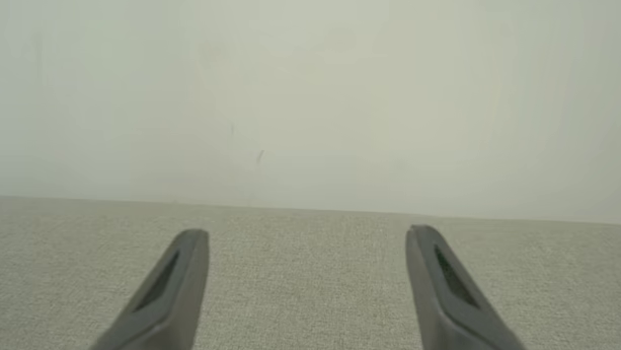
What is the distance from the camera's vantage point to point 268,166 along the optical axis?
2.125 feet

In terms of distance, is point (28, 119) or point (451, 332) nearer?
point (451, 332)

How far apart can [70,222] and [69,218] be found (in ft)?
0.04

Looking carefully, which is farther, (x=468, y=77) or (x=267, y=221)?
(x=468, y=77)

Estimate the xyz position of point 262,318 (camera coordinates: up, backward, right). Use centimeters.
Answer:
(-9.5, -32.1, -3.2)

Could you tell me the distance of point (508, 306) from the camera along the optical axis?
335 millimetres

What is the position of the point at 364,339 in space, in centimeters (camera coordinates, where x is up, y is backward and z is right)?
(-10.3, -30.2, 3.4)

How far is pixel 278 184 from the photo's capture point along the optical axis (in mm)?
654

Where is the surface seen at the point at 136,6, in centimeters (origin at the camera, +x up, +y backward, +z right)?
(19.3, -59.9, -20.1)

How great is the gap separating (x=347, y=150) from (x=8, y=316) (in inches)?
16.23

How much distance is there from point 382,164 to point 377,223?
0.18 metres

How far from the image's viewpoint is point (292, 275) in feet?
1.21

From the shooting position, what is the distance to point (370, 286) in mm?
355

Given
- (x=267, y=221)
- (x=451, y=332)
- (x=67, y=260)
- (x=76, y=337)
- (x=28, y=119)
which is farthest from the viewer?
(x=28, y=119)

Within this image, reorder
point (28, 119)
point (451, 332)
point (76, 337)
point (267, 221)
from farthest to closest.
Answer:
1. point (28, 119)
2. point (267, 221)
3. point (76, 337)
4. point (451, 332)

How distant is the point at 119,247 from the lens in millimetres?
407

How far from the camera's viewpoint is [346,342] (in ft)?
0.98

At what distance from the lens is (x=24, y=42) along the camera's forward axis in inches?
24.69

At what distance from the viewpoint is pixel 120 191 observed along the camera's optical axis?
0.68 m

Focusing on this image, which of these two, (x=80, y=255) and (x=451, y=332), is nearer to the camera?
(x=451, y=332)

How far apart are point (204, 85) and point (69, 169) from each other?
0.23 m

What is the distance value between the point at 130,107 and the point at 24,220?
22.4 cm

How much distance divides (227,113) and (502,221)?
1.148 feet
